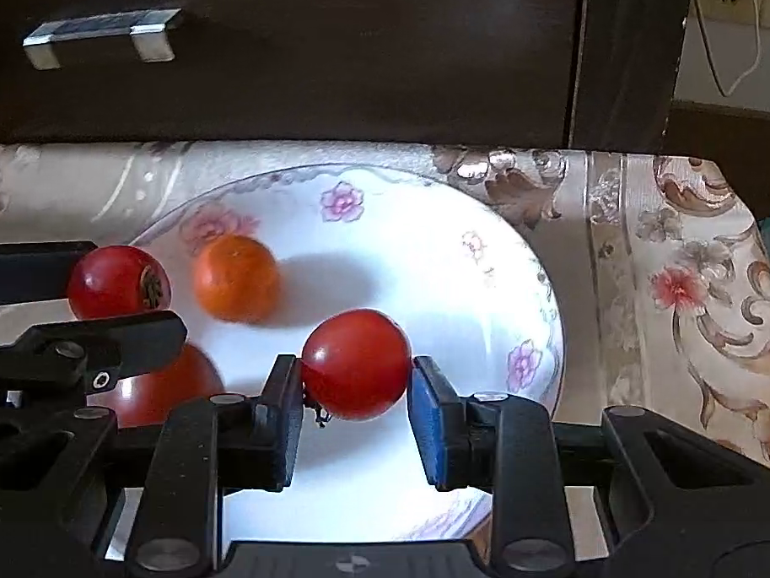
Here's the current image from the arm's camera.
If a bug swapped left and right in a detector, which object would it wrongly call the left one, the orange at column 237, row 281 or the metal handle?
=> The orange
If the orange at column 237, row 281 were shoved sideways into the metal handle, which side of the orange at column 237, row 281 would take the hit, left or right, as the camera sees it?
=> Left
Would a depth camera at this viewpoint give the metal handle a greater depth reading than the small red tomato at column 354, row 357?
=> Yes
